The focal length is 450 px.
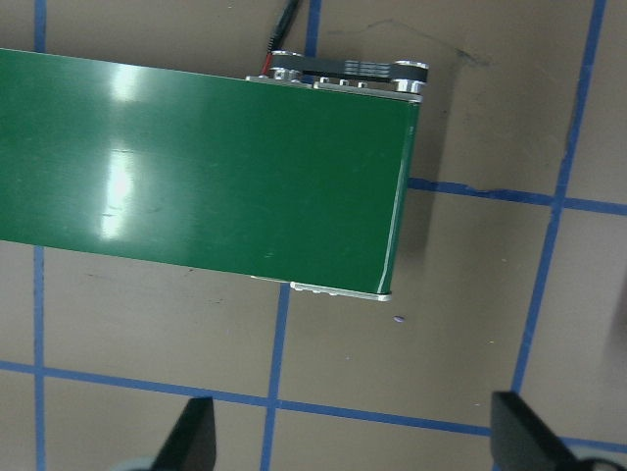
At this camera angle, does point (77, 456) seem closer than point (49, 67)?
No

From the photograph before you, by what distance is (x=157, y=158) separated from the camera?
35.1 centimetres

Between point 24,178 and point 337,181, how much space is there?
0.248 meters

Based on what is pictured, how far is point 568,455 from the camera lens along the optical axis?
0.361ft

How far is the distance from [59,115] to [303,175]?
19.3 centimetres

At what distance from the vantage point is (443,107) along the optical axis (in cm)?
39.9

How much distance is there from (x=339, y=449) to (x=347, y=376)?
0.276 ft

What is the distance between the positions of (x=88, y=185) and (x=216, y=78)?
132 millimetres

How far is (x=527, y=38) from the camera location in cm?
38.5

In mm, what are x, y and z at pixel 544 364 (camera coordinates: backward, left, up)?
(-444, -223, -127)

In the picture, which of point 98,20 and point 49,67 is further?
point 98,20

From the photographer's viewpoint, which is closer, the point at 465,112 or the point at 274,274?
the point at 274,274

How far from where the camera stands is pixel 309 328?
0.446 metres

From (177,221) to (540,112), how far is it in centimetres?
32.3

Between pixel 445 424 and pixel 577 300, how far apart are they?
0.178 meters

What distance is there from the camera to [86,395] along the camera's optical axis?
0.472m

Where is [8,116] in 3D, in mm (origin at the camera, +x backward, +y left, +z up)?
(-350, 240, 92)

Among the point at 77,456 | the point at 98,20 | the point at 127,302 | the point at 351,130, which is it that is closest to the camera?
the point at 351,130

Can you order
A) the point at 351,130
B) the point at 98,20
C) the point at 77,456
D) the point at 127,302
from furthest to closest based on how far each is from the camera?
the point at 77,456 → the point at 127,302 → the point at 98,20 → the point at 351,130

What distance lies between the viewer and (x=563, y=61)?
1.272 ft

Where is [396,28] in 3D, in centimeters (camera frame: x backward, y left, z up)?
(-38.8, -6.8, 17.6)

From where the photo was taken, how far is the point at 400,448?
18.47 inches

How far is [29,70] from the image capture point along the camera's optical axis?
342 millimetres
